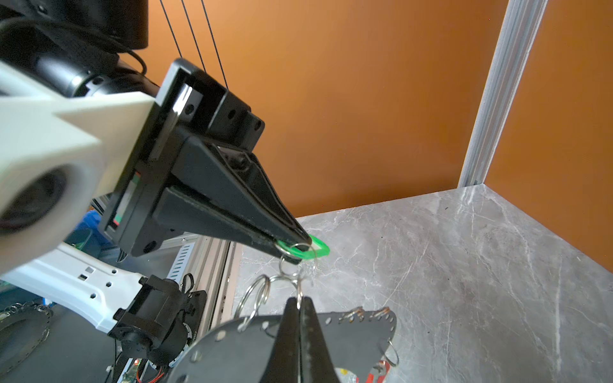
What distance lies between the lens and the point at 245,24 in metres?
0.421

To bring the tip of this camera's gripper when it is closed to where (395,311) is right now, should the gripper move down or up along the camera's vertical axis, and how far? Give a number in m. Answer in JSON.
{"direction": "down", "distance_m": 0.162}

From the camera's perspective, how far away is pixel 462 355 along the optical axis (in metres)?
0.323

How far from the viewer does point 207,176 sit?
0.108 meters

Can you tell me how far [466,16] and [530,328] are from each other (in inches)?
21.60

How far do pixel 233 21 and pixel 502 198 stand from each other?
29.61 inches

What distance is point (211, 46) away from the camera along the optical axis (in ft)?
1.426

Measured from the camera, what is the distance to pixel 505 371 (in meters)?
0.302

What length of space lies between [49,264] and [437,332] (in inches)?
22.22

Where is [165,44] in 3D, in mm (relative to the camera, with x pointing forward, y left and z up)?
(424, 263, 259)

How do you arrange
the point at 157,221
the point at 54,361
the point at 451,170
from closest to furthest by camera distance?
the point at 157,221, the point at 54,361, the point at 451,170

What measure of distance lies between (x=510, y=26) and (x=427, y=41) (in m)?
0.168

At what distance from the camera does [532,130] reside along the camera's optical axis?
1.553 ft

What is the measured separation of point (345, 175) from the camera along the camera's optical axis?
2.003ft

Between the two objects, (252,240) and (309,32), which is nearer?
(252,240)

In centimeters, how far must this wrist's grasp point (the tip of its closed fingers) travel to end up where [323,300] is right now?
36.7

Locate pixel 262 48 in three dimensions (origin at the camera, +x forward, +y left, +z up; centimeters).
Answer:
(44.3, 7.5, 26.3)

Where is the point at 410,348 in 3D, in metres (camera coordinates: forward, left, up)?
(0.339, -0.176, -0.242)

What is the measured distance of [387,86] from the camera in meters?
0.500

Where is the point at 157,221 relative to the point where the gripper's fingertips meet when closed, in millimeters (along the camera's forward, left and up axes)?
(17, 72, 33)

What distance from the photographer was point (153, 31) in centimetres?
41.1

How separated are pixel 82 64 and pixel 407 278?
520 mm

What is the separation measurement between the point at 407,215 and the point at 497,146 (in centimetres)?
29.0

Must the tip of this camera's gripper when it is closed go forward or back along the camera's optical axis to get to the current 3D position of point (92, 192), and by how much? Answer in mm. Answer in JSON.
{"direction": "back", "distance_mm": 24}

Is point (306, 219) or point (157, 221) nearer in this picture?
point (157, 221)

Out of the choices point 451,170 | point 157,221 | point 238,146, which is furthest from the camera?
point 451,170

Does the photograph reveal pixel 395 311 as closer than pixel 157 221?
No
